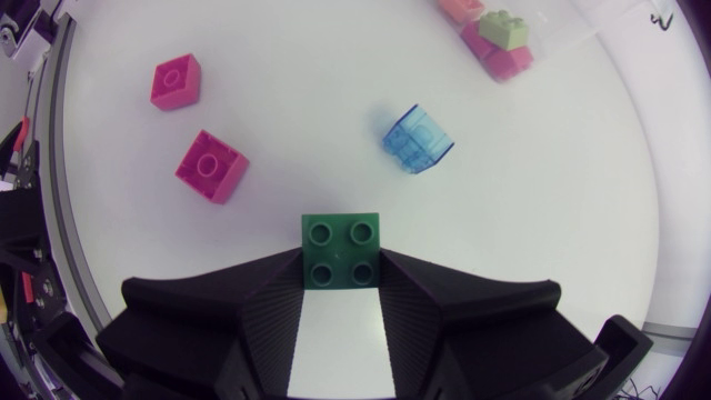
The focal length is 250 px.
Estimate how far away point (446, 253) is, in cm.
15.4
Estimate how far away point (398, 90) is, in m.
0.167
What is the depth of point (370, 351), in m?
0.140
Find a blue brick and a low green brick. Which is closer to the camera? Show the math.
Blue brick: pixel (419, 140), depth ≈ 13.0 cm
Low green brick: pixel (341, 250), depth ≈ 9.9 cm
Comparison: 9.9 < 13.0
Answer: low green brick
